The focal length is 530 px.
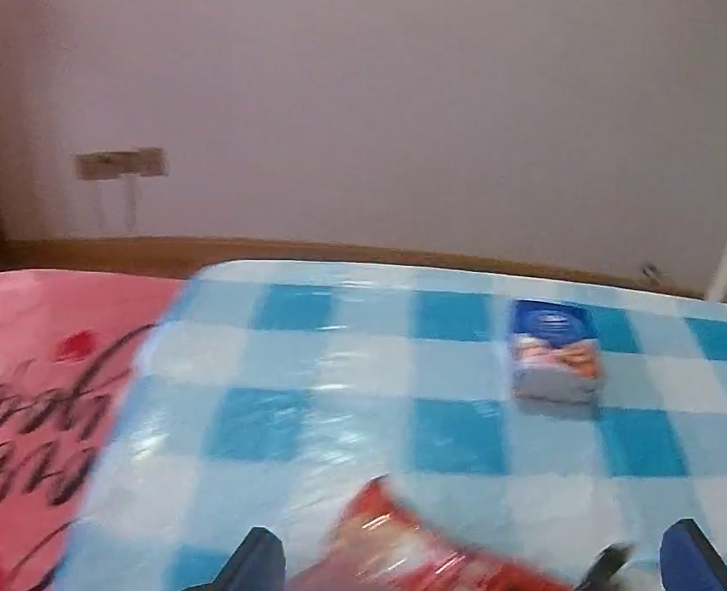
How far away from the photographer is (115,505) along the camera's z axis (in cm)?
23.8

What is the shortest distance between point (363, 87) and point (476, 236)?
51.7cm

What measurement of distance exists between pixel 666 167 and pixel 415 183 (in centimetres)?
67.2

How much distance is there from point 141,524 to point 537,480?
0.208m

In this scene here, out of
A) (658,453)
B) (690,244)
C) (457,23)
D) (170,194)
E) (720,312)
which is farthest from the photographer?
(170,194)

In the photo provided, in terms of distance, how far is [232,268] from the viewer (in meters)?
0.415

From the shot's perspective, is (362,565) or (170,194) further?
(170,194)

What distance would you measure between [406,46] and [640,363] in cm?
108.1

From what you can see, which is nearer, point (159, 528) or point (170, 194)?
point (159, 528)

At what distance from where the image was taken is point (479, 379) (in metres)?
0.312

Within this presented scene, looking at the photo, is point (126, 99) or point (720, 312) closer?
point (720, 312)

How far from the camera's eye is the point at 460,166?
52.29 inches

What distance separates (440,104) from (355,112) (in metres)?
0.213

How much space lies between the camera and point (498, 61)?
1.154 meters

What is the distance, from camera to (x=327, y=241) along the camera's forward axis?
152.3 centimetres

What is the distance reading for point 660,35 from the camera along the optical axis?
1013mm

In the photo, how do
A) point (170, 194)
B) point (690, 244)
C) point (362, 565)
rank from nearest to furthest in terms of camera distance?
point (362, 565)
point (690, 244)
point (170, 194)

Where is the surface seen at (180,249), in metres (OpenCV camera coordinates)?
(-0.588, -0.162, 1.603)

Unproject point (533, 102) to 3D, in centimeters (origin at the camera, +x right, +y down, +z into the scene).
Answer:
(39.5, -49.2, 119.2)

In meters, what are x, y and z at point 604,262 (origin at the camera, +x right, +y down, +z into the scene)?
(0.683, -0.113, 1.392)

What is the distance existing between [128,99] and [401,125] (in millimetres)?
807

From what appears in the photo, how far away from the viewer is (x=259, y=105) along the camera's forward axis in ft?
4.350

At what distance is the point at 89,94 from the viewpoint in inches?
53.43
